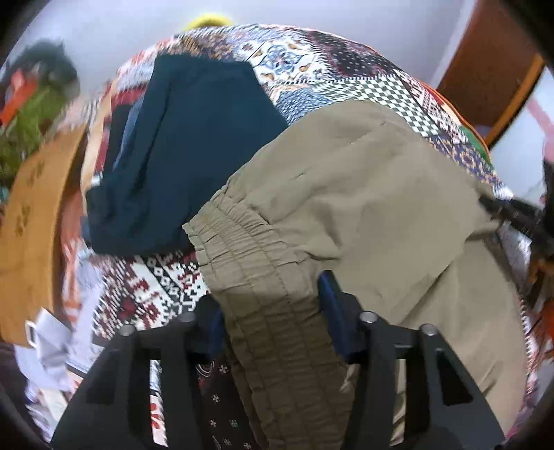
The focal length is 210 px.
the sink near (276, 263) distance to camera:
Not in the image.
patchwork quilt pixel:
(312, 69)
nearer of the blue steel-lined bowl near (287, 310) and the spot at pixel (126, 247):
Can't see any blue steel-lined bowl.
the spot at pixel (296, 277) depth from viewpoint:
4.4 inches.
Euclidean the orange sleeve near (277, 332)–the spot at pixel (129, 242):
Not in the image.
depth at the spot at pixel (437, 217):
5.0 inches.
lens-to-folded dark navy garment near (194, 145) distance:
8.5 inches.
